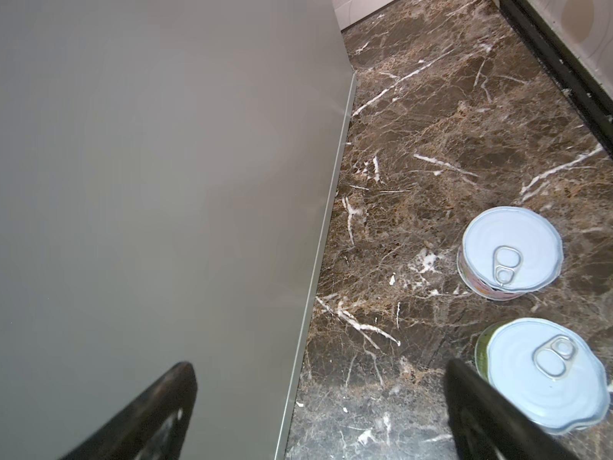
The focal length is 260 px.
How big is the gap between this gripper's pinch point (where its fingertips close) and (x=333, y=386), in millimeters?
247

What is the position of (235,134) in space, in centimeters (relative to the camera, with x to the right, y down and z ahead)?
(-5.4, -6.9, 20.2)

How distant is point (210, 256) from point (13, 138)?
0.109m

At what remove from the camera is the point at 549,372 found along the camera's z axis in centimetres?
18.7

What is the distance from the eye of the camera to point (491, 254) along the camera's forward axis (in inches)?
8.95

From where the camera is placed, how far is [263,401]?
0.857 ft

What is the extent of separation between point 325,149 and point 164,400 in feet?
1.039

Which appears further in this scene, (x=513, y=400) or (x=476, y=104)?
(x=476, y=104)

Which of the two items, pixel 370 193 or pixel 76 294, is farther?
pixel 370 193

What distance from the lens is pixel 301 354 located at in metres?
0.325

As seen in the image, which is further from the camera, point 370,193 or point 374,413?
point 370,193

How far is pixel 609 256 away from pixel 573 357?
0.125 m

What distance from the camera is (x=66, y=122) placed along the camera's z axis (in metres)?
0.115

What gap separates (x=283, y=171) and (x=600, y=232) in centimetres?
32.4

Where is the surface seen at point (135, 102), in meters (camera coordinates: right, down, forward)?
(-0.089, -0.062, 0.138)

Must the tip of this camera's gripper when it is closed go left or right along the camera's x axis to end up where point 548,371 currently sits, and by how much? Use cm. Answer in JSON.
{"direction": "right", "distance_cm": 18.2}

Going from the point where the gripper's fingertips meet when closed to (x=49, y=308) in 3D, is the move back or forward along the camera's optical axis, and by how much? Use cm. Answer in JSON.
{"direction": "forward", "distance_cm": 1.9}

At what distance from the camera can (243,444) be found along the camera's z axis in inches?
9.40

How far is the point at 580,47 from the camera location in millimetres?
343

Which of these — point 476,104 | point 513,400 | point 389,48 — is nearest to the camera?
point 513,400

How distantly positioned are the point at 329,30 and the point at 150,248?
0.338m

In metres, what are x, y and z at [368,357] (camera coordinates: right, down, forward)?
(0.073, 0.139, 0.300)

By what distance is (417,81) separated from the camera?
386 mm

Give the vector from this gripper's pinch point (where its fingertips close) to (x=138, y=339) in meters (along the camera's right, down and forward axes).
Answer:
(-0.097, 0.007, 0.054)

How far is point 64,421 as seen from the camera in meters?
0.122

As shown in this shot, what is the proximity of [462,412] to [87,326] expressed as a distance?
16.0 centimetres

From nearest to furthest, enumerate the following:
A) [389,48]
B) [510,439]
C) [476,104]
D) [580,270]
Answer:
[510,439], [580,270], [476,104], [389,48]
